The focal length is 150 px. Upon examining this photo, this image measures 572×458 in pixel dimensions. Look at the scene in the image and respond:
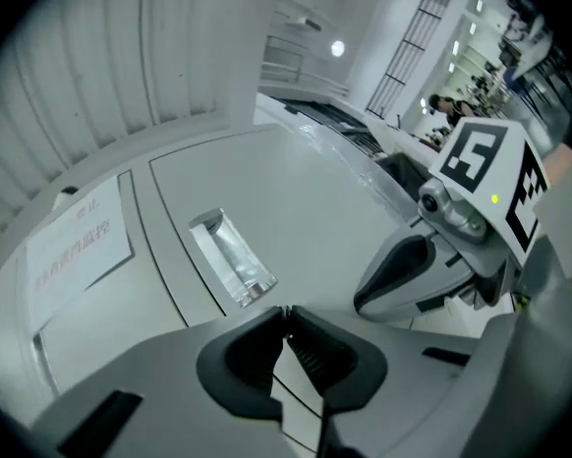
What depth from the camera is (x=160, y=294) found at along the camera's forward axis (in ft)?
0.338

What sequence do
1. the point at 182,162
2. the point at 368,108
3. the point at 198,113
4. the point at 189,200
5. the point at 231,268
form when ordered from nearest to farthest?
1. the point at 231,268
2. the point at 189,200
3. the point at 182,162
4. the point at 198,113
5. the point at 368,108

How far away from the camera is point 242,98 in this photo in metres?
0.903

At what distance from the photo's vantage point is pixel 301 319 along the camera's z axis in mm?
87

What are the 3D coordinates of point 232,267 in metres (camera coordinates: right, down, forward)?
(-0.051, 0.037, 0.135)

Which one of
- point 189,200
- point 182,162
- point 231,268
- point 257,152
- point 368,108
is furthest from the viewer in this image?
point 368,108

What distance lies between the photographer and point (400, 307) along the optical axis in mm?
91

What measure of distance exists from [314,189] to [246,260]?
6.00 inches

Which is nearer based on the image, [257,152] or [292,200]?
[292,200]

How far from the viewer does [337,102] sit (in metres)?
4.298

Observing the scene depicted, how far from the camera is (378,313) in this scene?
0.104m

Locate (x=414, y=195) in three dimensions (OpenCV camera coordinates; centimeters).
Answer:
(79.4, -21.7, 74.9)

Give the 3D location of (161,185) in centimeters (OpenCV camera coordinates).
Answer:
(-16.3, -5.9, 16.0)

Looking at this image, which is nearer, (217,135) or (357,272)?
(357,272)

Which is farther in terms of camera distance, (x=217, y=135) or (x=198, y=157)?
(x=217, y=135)

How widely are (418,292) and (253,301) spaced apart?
0.137 meters

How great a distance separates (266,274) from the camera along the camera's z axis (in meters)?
0.141

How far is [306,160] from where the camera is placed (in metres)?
0.267

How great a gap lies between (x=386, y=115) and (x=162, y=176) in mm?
6880

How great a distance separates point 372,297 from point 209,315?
146mm

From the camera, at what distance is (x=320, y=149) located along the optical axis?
47.4cm

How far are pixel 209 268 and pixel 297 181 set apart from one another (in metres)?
0.174

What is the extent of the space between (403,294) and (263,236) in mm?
144
